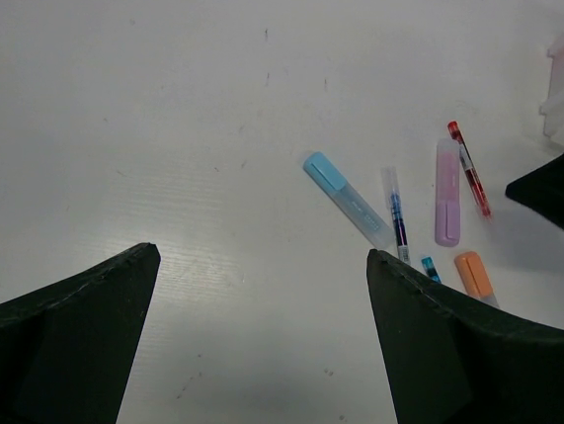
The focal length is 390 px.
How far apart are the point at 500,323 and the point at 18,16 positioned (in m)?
0.483

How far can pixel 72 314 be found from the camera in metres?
0.089

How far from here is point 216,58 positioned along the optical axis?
40.7 cm

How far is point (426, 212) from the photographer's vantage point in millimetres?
409

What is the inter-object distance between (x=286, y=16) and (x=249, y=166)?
0.188m

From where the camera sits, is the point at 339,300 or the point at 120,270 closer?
the point at 120,270

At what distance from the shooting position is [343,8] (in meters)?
0.454

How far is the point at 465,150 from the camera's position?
42.9 cm

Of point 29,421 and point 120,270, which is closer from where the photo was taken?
point 29,421

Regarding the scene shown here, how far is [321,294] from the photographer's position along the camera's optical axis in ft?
1.208

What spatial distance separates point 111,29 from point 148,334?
1.007 ft

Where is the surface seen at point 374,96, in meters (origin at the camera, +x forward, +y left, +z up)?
(0.432, -0.103, 0.129)

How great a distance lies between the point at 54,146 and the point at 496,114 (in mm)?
479

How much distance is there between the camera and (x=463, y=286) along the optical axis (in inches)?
15.65

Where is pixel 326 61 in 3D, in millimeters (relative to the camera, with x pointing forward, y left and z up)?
(432, -49, 167)

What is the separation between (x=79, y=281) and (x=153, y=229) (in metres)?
0.259

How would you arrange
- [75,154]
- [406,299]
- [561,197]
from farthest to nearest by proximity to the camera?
[75,154] > [561,197] > [406,299]

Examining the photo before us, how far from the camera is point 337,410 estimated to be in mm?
346

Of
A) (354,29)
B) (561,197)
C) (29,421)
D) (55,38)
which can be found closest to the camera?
(29,421)

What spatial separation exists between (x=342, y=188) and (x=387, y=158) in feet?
0.232

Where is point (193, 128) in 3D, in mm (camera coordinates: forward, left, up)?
(384, 88, 82)

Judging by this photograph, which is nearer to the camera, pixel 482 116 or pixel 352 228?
pixel 352 228

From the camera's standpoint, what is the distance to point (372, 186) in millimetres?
405
